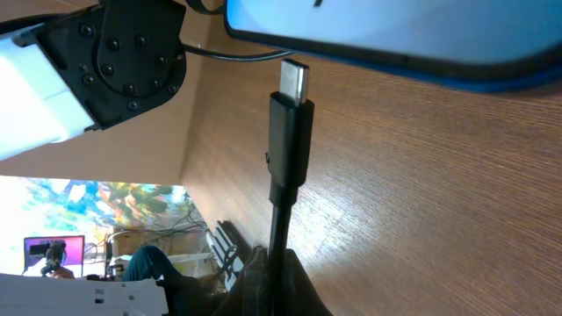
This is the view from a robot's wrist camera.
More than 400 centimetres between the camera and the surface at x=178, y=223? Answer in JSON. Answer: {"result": false}
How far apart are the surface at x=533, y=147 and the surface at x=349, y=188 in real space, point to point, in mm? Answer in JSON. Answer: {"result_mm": 159}
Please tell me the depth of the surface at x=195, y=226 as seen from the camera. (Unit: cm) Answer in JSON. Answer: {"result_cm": 255.1}
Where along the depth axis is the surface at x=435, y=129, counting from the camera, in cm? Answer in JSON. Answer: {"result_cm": 24.0}
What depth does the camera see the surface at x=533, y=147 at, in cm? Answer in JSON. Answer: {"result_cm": 18.6}
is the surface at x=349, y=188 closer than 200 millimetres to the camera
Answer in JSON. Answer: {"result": false}
